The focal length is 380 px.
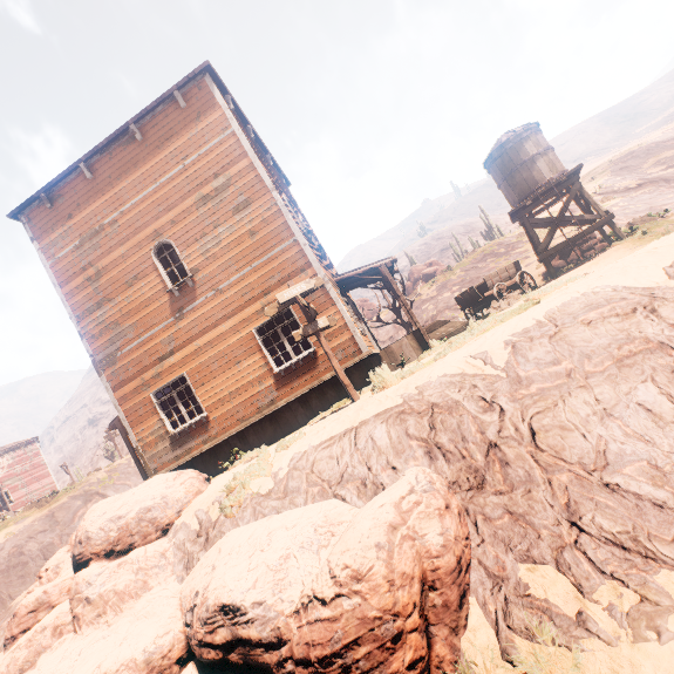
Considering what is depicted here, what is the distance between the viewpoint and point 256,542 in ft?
15.3

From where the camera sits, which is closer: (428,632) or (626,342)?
(428,632)

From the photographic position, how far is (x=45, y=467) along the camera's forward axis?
3899cm

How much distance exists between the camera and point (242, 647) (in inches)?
147

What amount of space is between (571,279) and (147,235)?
11932 mm

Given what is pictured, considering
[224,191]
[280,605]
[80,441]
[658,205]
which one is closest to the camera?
[280,605]

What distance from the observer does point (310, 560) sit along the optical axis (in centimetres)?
412

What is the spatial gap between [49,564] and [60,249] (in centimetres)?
993

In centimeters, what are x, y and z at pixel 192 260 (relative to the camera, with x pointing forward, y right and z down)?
(1190, -454, -236)

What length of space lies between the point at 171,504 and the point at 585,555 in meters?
6.64

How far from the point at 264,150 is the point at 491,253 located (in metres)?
22.7

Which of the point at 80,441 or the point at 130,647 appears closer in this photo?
the point at 130,647

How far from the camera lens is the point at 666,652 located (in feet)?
8.53

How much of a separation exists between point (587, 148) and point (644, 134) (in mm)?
9120

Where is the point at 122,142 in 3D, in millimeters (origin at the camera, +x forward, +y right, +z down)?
(12506, -6999, -6306)

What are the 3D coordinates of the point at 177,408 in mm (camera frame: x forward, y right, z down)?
(14589, -6250, 2834)

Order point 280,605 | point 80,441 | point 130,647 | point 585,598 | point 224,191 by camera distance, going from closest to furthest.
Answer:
point 585,598 < point 280,605 < point 130,647 < point 224,191 < point 80,441

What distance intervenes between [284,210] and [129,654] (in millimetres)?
10396

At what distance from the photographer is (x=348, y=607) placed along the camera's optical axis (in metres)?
3.21

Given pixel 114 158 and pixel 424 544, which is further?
pixel 114 158

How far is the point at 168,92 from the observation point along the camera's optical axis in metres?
12.0

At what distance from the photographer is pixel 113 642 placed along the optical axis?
4.80m

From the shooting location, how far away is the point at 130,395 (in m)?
12.1
